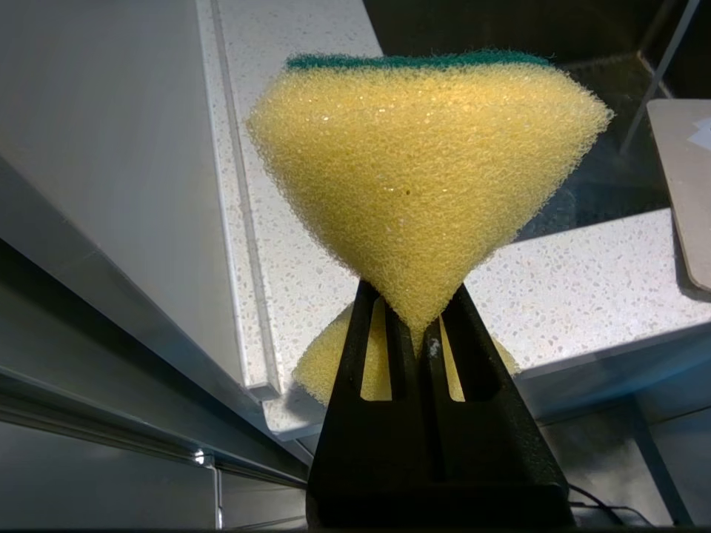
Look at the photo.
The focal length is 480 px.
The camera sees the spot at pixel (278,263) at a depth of 378 mm.
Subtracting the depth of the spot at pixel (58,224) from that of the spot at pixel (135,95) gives 82 mm.
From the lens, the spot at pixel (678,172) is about 405 mm away.
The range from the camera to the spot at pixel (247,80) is 458 mm.
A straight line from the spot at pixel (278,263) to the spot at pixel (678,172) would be 347 mm long.
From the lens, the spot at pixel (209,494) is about 336 mm away.
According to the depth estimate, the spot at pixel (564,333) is 346 mm from the camera.
